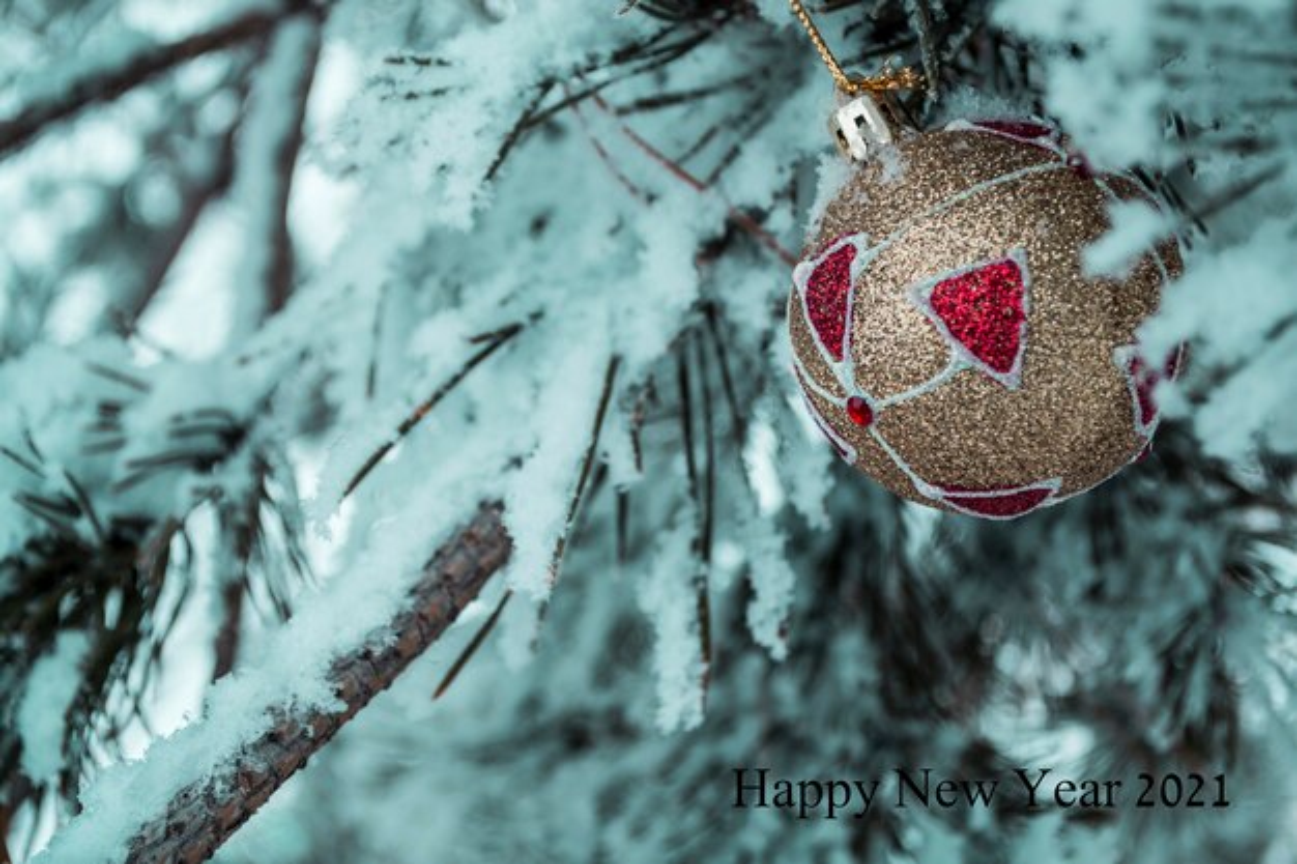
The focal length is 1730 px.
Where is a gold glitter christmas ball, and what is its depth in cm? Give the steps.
Position in the image: (978, 322)
Endpoints: (920, 135), (1032, 508)
Apparent size = √((1032 - 920)² + (508 - 135)²) = 389 px
Real size ≈ 6.0 cm
Depth = focal length · real size / apparent size = 1730 · 6.0 / 389 = 26.7 cm
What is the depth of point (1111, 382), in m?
0.264
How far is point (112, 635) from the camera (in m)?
0.350
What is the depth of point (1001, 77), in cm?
33.0
